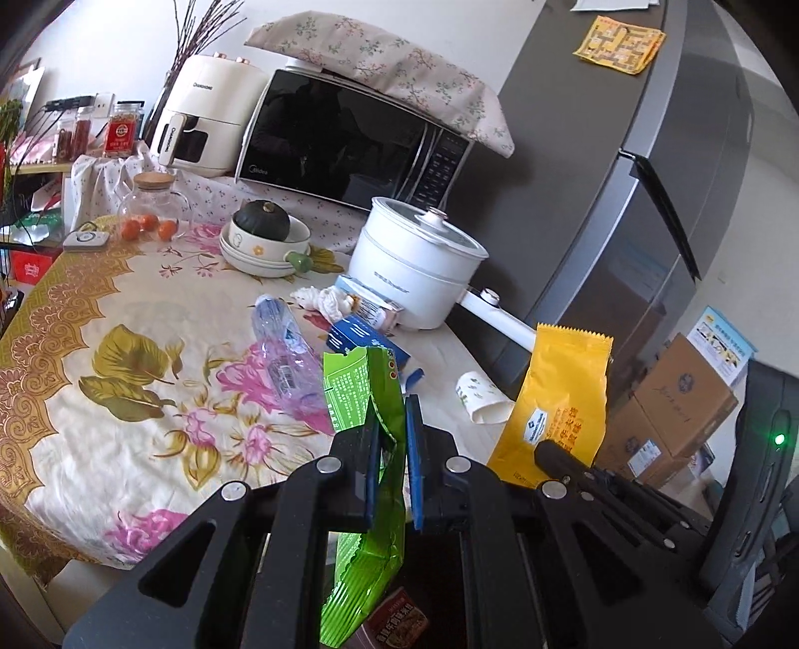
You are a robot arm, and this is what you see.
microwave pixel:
(350,141)
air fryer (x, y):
(200,116)
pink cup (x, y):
not found
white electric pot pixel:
(420,270)
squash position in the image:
(265,235)
